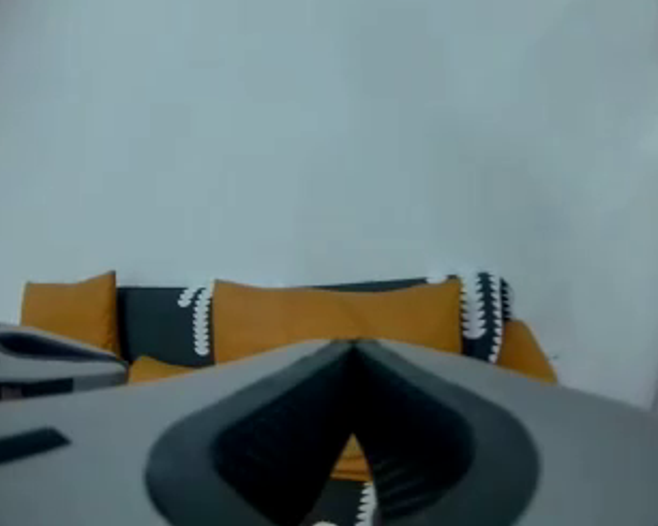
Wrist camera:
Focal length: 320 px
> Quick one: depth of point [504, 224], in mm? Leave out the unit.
622
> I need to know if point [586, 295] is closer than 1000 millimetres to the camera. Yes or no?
Yes
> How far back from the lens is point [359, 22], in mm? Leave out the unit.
570
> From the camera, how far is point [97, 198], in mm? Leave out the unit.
981
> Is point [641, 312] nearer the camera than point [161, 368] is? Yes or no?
Yes
